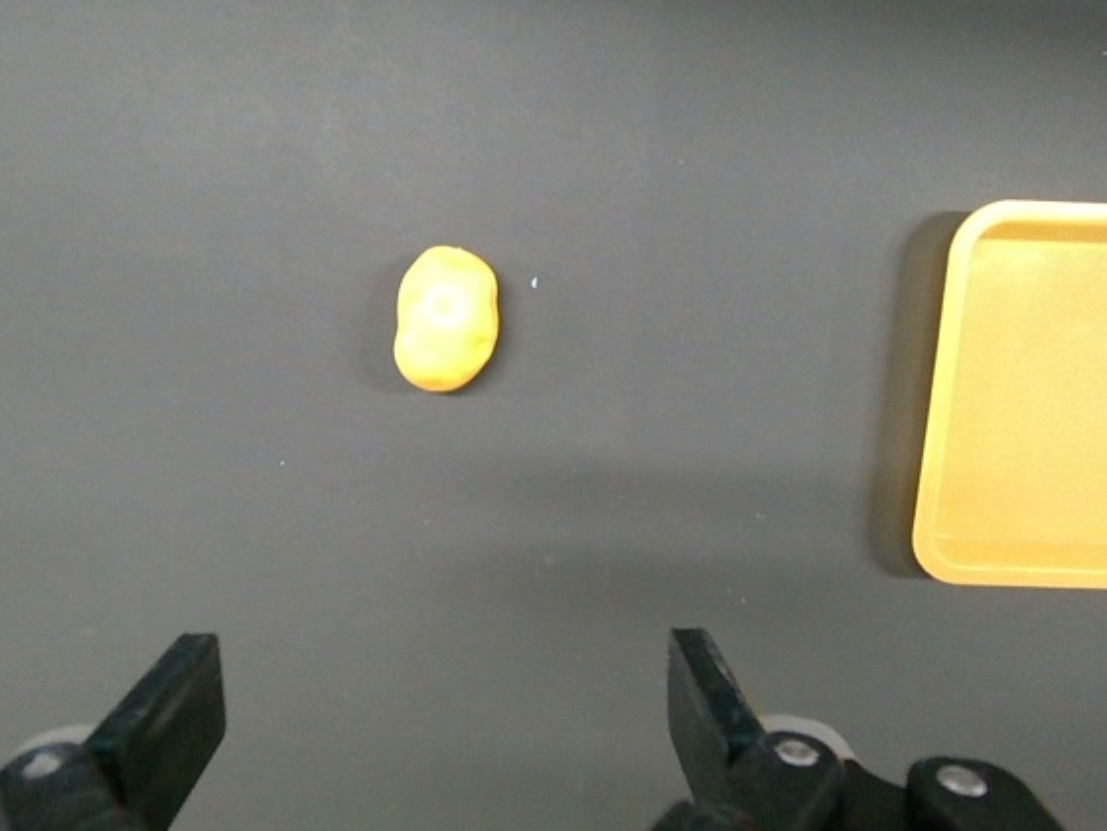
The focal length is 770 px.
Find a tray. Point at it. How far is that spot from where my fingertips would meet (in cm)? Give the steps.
Where the fingertips would meet: at (447, 680), depth ~ 16.4 cm
Tray: at (1017, 506), depth ~ 55.0 cm
Forward = object depth - fingertip depth = 55.0 - 16.4 = 38.6 cm
Right of the fingertips ~ 38.9 cm
Down from the fingertips ~ 2.1 cm
Total distance = sqrt(forward**2 + right**2 + down**2) = sqrt(38.6**2 + 38.9**2 + 2.1**2) = 54.8 cm
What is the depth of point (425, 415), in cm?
54.1
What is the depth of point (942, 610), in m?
0.566
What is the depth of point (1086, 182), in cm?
51.7
